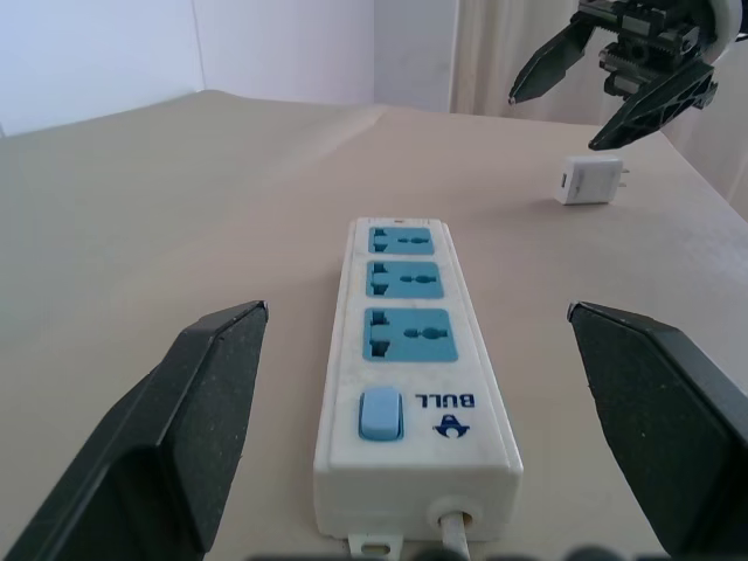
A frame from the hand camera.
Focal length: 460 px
From this photo, how wide is the white charger near column 590, row 180? Use a full sentence. Answer: Side to side, the width of the white charger near column 590, row 180 is about 0.05 m.
